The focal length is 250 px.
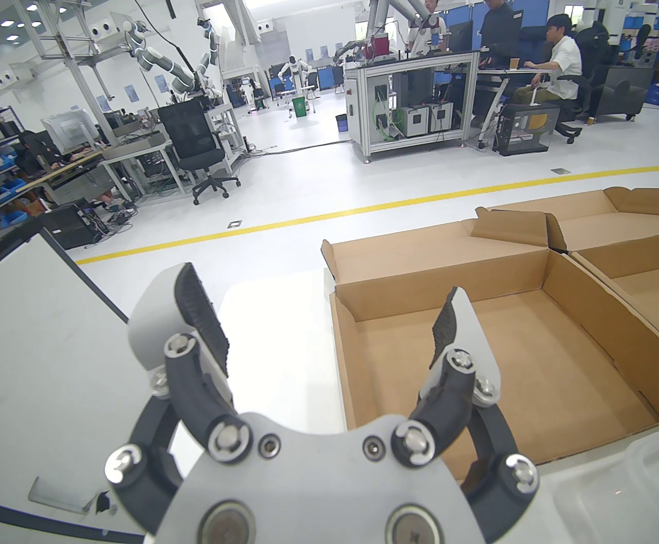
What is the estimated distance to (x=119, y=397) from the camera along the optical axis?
461 millimetres

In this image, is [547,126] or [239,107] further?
[239,107]

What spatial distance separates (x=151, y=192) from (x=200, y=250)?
2250 mm

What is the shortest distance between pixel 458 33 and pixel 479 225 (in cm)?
354.1

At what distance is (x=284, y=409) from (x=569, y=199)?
0.725 meters

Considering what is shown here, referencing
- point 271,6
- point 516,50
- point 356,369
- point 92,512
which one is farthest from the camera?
point 271,6

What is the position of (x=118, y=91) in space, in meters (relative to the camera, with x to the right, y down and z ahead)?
(-3.028, -2.730, 3.391)

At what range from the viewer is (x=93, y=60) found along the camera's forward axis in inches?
114.35

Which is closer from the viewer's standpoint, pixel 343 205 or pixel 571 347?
pixel 571 347

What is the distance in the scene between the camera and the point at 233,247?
1.954m

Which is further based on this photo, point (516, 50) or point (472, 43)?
point (472, 43)

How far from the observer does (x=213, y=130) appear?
281.9cm

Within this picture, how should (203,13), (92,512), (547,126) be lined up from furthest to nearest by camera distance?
(203,13), (547,126), (92,512)

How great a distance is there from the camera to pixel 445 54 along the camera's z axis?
7.584ft

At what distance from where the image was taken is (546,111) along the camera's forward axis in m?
2.231

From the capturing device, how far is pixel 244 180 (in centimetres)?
310.4

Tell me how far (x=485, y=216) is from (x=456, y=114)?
3.196 metres

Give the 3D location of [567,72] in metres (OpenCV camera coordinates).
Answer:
(2.373, -1.958, 2.069)

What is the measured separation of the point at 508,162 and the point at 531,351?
2787 mm

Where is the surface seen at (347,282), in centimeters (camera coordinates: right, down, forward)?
(3.8, 1.0, 35.5)

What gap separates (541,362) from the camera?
0.276 m

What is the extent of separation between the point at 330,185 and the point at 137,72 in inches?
138.16

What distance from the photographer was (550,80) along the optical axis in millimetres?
2197
